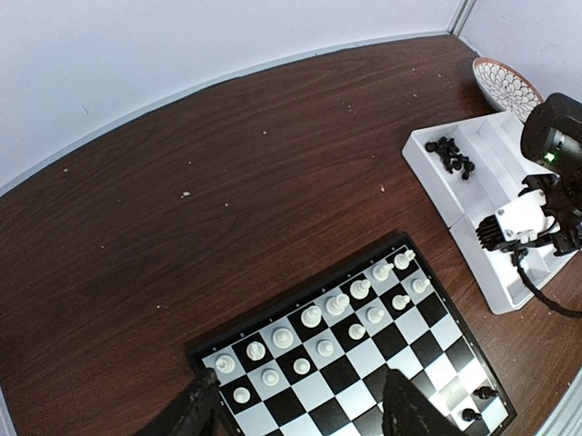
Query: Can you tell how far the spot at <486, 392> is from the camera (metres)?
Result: 0.271 metres.
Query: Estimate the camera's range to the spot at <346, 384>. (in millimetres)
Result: 274 millimetres.
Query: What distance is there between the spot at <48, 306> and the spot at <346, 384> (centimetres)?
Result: 36.3 centimetres.
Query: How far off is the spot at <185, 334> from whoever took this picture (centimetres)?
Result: 29.5 centimetres.
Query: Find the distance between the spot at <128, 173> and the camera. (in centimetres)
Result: 36.8 centimetres.
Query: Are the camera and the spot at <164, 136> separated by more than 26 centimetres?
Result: Yes.
